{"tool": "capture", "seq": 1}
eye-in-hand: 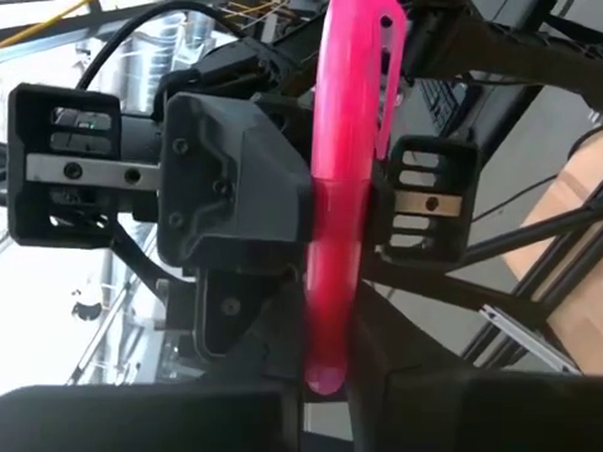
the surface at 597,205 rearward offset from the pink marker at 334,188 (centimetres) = 50
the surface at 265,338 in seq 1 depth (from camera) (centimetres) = 7
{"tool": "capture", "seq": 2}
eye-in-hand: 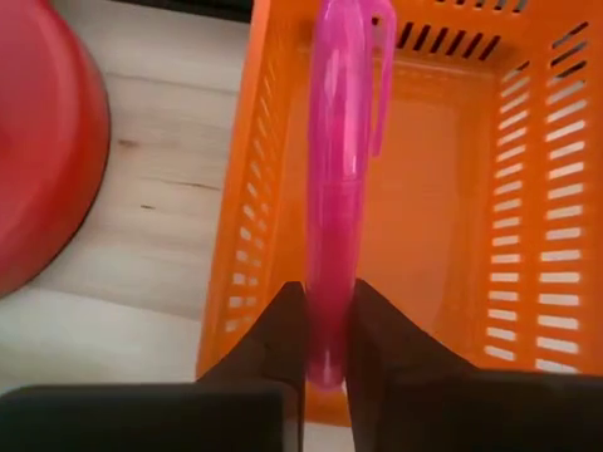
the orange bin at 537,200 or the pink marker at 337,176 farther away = orange bin
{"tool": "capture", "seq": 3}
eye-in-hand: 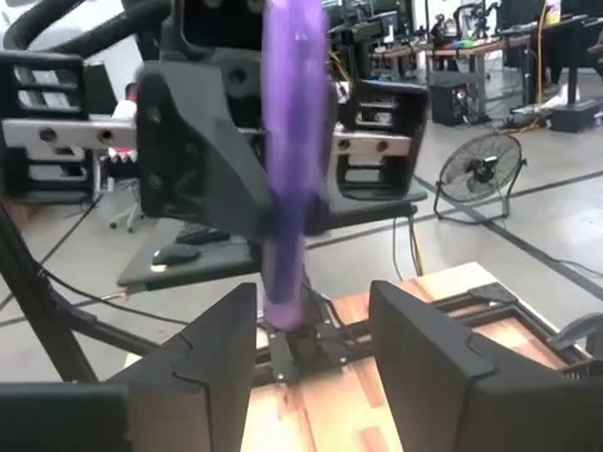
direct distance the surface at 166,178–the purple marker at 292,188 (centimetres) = 7
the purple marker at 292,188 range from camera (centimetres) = 10
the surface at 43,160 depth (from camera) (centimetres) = 15
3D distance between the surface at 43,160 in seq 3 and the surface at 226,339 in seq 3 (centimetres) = 13
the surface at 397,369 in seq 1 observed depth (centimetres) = 6
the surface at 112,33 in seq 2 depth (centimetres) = 18
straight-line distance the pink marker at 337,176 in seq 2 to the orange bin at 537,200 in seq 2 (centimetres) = 10
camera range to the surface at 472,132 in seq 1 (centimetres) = 96
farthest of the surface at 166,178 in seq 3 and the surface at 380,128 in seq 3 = surface at 380,128 in seq 3
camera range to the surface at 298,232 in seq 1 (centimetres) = 9
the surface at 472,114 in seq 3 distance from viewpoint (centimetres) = 509
